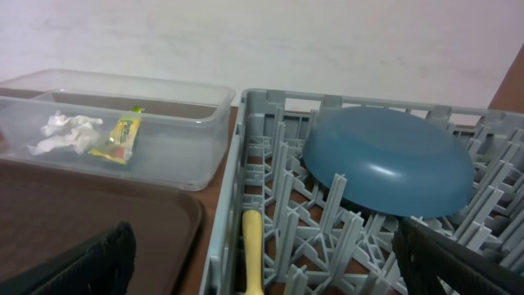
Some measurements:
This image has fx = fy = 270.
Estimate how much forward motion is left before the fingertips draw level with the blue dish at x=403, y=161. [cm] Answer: 17.1 cm.
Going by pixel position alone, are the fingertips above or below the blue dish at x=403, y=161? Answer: Below.
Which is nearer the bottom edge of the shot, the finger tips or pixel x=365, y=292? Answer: Pixel x=365, y=292.
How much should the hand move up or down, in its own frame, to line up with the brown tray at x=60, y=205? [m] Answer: 0.125 m down.
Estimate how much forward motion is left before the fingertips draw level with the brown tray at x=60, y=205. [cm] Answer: 18.4 cm.
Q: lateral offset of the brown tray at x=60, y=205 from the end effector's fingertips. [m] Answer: 0.240 m left.
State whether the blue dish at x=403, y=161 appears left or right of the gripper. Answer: Right.
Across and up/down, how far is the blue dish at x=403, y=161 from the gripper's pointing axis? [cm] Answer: 14.7 cm right / 5.6 cm down.
